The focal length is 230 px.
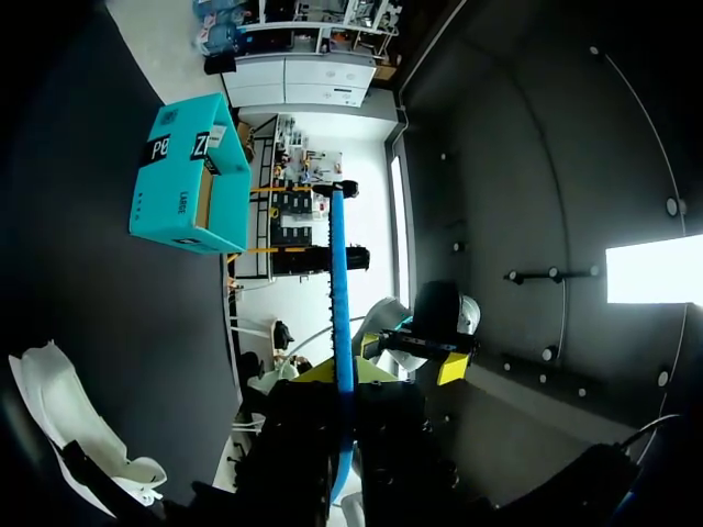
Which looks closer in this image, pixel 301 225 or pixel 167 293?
pixel 167 293

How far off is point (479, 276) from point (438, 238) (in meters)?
0.86

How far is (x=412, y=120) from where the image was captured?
3008 millimetres

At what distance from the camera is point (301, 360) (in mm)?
2507

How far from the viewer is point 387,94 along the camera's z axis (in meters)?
2.96

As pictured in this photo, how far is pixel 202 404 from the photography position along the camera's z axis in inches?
19.77

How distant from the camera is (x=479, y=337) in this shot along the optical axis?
2.66m

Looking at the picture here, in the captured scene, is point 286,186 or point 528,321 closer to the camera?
point 528,321

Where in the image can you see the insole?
[338,307]

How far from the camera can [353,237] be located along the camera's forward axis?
3378mm

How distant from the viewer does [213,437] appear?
0.50 m

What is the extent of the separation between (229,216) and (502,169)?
2.78 meters

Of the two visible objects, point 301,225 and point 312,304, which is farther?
point 312,304

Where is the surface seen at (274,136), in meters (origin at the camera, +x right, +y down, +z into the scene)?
(-1.029, -1.829, 2.698)

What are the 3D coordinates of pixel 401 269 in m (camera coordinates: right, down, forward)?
(0.740, 0.000, 3.213)

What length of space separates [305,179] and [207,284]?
113.15 inches

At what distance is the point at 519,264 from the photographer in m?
2.01

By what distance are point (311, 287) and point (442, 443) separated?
3501mm
